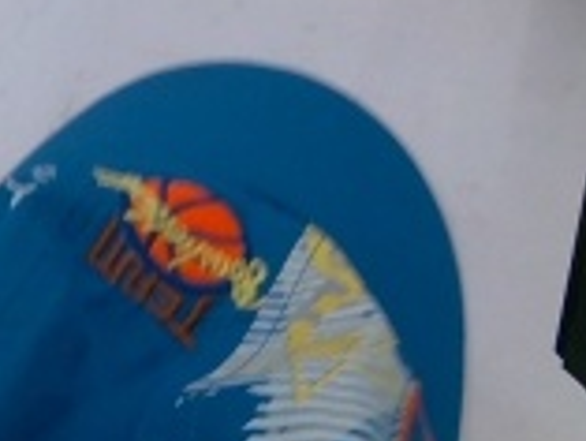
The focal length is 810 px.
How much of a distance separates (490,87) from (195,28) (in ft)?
0.37

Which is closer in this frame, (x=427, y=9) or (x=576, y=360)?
(x=576, y=360)

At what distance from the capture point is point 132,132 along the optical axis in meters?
0.28

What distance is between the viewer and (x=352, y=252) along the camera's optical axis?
25.6cm

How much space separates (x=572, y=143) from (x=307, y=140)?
8.9 cm

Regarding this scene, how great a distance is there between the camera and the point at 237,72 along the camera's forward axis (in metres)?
0.31

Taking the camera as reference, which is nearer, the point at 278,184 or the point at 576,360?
the point at 576,360

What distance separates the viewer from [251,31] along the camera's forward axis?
1.058ft

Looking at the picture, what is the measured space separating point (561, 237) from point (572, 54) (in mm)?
94

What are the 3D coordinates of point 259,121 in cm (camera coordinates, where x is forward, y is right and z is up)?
(28.9, -1.3, 3.5)

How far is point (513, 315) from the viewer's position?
249 millimetres

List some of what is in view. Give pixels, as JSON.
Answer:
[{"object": "cap", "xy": [173, 334]}]

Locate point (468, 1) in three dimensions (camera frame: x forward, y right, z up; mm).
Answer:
(347, 70, 90)

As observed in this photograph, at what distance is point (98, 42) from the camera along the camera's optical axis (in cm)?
31.0

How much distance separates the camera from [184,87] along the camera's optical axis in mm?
298

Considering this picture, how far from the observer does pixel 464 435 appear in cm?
22.3
